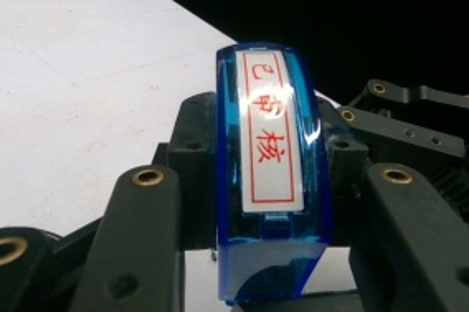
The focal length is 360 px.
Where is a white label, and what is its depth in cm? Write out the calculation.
Pixel: (271, 179)
Endpoints: (240, 132), (296, 129)
Span in pixels = sqrt((296 - 240)**2 + (132 - 129)**2) = 56 px
Real span ~ 1.3 cm
Distance = focal length * real span / span in pixels = 360 * 1.3 / 56 = 8.4 cm
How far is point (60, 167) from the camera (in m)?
0.220
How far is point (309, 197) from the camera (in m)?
0.079
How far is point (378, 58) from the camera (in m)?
0.685
